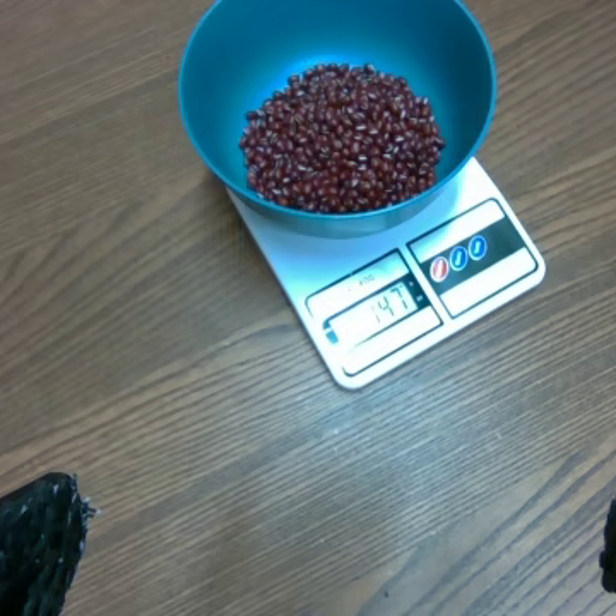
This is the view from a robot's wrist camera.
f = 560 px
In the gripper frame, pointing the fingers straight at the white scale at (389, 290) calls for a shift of 2 cm to the right and 7 cm down.
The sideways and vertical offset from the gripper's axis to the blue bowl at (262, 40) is 6 cm to the left and 7 cm up.
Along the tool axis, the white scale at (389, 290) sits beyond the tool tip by 24 cm.
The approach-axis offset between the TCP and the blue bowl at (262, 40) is 31 cm.
